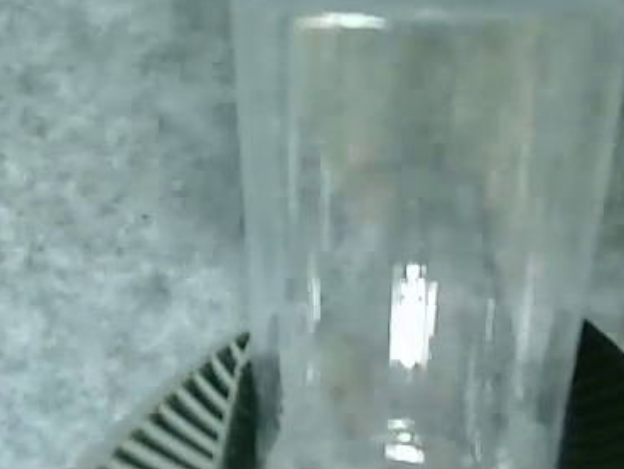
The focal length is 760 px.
What is the true 3D distance from the spot at (56, 420) to the spot at (147, 375)?
=> 23 millimeters
What's the camera's distance to the spot at (206, 115)?
=> The camera is 135 millimeters from the spot at (206, 115).
The spot at (91, 429) or the spot at (184, 380): which one is nearer the camera?
=> The spot at (184, 380) is in front.
Depth-wise, the spot at (56, 420) or the spot at (220, 107): which comes first?
=> Pretty sure it's the spot at (220, 107).
From the camera's point of view, is the spot at (53, 19) or the spot at (147, 375) farther away?
=> The spot at (147, 375) sits farther back.
Checking: how far is the spot at (206, 115) from the spot at (91, 429)?
=> Looks like 70 millimeters.
The spot at (220, 107) is how far from the spot at (53, 19)?
=> Around 30 millimeters.
